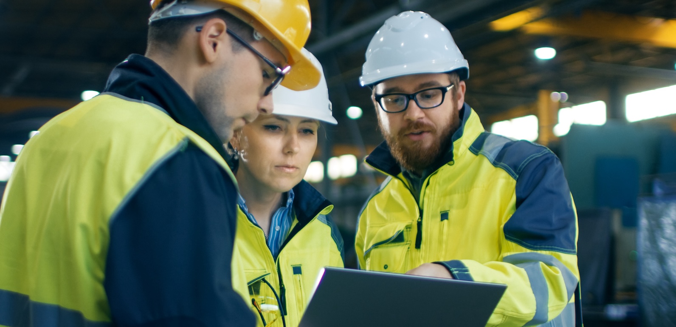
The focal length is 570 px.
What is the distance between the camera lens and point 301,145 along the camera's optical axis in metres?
2.29

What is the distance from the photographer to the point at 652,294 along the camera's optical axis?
12.9ft

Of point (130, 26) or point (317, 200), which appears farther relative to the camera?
point (130, 26)

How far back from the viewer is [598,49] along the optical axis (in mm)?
15438

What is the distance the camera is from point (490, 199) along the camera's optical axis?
2.01 meters

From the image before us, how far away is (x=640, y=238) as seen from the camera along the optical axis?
4.07 m

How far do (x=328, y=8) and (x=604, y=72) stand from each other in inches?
413

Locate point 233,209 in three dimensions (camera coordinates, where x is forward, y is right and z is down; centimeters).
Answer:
(104, -19, 8)

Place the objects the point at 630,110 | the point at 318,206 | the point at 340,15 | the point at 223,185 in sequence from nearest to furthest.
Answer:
the point at 223,185
the point at 318,206
the point at 340,15
the point at 630,110

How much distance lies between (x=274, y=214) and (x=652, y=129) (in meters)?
4.81

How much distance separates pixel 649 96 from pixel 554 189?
54.6 ft

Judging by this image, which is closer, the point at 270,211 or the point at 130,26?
the point at 270,211

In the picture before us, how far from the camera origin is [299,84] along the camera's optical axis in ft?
6.50

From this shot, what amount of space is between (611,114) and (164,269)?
62.1ft

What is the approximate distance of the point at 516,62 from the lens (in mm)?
17188

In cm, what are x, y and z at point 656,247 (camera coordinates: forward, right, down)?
(394, 221, 58)

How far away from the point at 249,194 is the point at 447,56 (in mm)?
1016

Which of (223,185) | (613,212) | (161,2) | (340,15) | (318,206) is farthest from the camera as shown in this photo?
(340,15)

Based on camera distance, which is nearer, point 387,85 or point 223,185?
point 223,185

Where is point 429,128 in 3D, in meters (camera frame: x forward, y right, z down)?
(2.36, 0.38, -0.15)

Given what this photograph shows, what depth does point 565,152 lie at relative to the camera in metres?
5.41

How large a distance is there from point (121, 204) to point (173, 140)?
139 mm

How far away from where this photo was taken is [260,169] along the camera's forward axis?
220 cm
